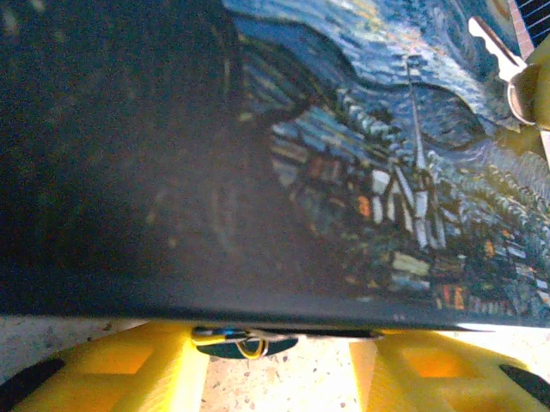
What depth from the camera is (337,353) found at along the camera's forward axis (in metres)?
0.131

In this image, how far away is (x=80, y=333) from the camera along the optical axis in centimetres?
8.4

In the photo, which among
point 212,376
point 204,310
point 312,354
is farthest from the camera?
point 312,354

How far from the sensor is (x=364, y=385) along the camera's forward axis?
0.260 ft

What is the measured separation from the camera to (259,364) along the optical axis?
0.110 meters

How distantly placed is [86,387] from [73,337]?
32 mm

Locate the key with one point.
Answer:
(494, 47)

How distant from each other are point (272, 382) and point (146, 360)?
6.0cm

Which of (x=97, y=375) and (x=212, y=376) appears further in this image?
(x=212, y=376)

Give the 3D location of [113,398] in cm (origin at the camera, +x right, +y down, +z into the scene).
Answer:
(-2.8, 3.3, 5.6)

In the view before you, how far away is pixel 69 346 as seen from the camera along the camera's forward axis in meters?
0.082

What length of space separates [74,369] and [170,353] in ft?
0.055

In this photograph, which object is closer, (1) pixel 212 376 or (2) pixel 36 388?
(2) pixel 36 388

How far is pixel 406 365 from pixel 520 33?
0.595 m

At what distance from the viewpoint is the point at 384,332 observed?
0.074 m

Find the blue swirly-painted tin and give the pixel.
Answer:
[344, 172]

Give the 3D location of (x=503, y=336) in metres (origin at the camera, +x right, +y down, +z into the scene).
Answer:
(0.146, 0.084, 0.212)

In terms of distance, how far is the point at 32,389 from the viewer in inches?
2.17

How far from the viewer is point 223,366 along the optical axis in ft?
0.339
